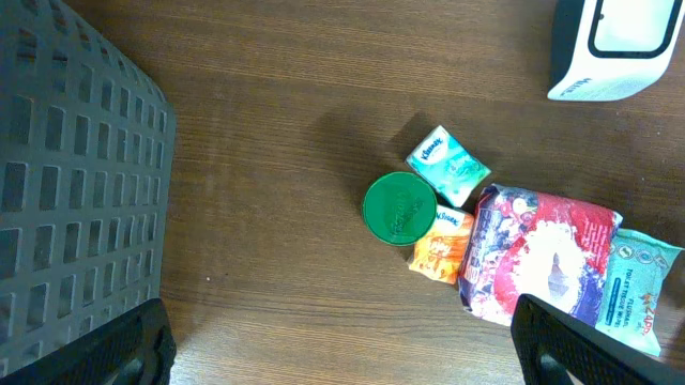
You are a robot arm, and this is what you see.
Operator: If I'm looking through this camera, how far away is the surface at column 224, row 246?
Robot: about 39.7 cm
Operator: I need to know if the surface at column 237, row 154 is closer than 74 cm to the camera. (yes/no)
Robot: yes
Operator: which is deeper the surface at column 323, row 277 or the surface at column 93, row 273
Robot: the surface at column 323, row 277
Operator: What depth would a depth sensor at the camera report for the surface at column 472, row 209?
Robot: about 38.6 cm
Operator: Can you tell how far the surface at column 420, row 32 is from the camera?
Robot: about 39.5 cm
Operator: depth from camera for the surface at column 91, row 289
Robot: about 27.2 cm
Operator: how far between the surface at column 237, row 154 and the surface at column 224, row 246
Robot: about 10.6 cm
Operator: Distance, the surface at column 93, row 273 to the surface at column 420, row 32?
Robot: about 39.7 cm
